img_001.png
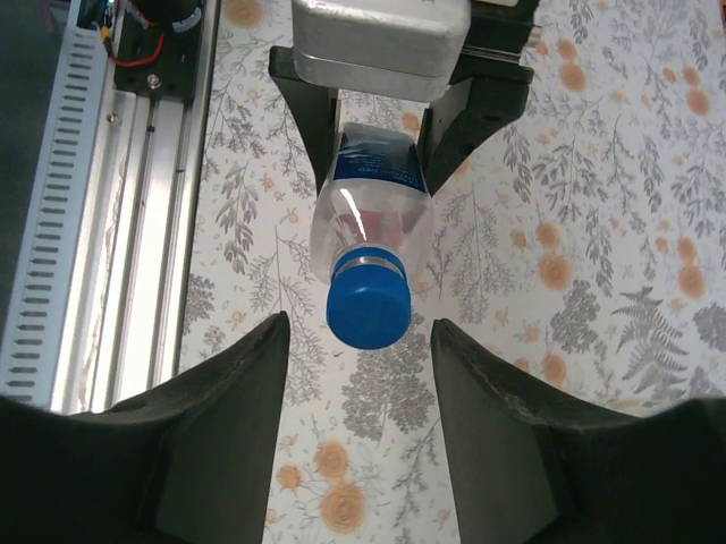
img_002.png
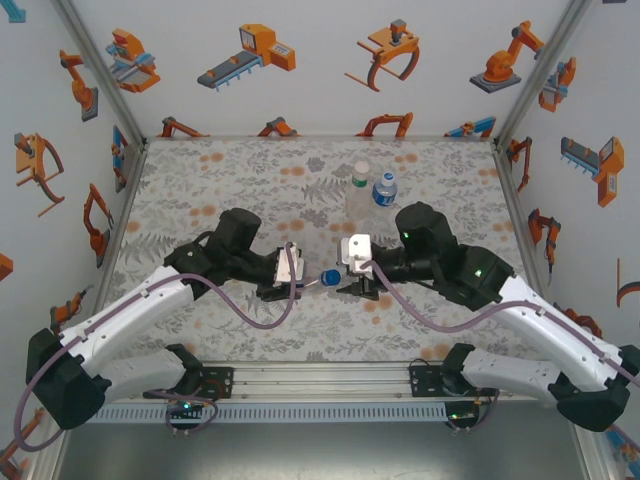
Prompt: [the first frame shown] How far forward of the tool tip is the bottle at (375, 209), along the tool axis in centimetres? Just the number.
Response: 5.7

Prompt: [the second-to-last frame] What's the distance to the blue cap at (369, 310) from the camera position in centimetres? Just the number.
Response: 15.3

